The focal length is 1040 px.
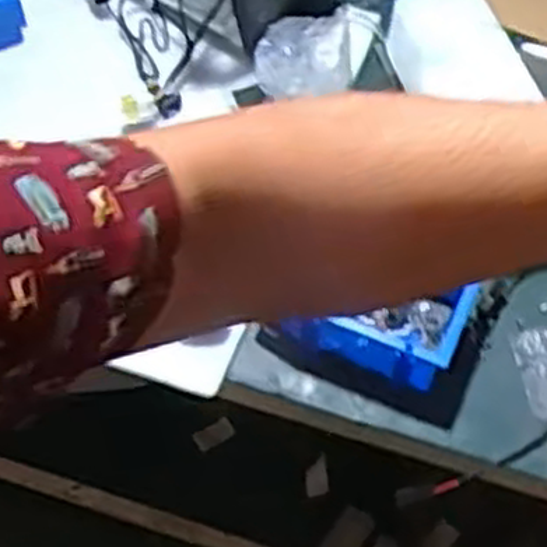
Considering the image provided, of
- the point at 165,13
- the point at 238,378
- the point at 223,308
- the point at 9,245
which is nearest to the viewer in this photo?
the point at 9,245

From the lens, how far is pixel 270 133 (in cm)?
38.4

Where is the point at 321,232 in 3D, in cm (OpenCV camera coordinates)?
(1.8, -1.5, 39.4)

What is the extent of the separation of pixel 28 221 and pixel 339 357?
0.634 m

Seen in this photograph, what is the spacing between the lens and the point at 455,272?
413 mm

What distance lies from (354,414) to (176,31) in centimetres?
45.6

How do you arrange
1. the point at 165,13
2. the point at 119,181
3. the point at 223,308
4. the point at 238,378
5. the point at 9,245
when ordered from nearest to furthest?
the point at 9,245 < the point at 119,181 < the point at 223,308 < the point at 238,378 < the point at 165,13

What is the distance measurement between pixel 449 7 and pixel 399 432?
0.424m

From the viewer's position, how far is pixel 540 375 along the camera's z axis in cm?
94.1

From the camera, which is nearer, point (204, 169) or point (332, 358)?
point (204, 169)

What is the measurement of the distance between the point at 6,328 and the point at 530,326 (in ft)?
2.437

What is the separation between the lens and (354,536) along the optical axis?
1.499 meters

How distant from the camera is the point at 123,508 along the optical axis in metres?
1.458

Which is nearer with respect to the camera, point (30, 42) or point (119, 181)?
point (119, 181)

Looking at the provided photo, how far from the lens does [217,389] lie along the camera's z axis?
0.937m

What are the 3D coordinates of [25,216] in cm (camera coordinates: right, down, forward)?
(-7.4, -1.7, 31.6)

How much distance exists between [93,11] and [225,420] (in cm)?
71.6

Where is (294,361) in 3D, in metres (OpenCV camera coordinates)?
(0.020, 0.081, 0.958)

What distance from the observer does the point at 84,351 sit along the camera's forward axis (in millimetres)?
342

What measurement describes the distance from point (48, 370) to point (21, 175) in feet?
0.203

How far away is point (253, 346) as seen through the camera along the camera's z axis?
94.2 cm

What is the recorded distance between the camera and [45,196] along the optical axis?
32.6 centimetres

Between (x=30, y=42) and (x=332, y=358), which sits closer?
(x=332, y=358)
